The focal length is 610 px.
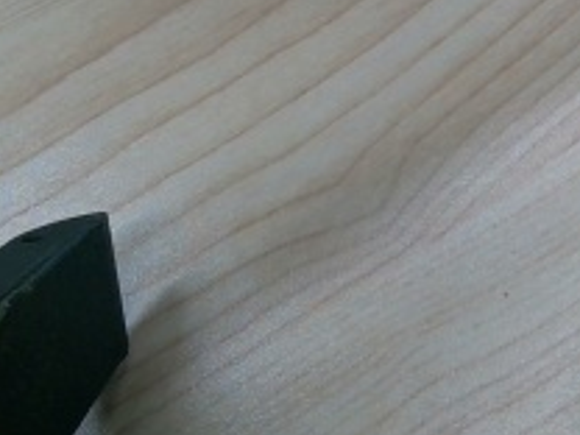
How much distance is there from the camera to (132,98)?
164 millimetres

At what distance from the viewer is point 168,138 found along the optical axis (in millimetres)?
158

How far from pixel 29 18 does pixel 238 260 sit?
0.316 ft

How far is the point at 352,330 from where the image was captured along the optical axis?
0.434 ft

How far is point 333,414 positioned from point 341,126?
7.0cm

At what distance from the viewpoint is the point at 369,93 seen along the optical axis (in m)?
0.157

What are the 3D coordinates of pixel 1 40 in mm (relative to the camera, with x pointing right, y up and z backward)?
(-77, 48, -176)

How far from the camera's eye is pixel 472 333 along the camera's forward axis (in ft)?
0.422

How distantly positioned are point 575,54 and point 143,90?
4.54 inches

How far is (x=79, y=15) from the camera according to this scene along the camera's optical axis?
7.01 inches

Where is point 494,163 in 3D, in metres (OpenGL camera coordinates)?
(0.051, 0.013, -0.145)

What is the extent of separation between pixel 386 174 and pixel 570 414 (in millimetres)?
68

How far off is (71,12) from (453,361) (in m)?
0.140

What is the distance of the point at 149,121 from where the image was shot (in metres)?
0.160

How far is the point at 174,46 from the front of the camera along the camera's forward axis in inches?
6.70

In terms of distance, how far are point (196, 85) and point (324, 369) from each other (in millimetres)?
82

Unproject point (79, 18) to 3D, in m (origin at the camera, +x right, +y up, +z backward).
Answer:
(-0.057, 0.055, -0.177)

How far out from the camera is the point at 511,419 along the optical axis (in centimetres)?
12.0
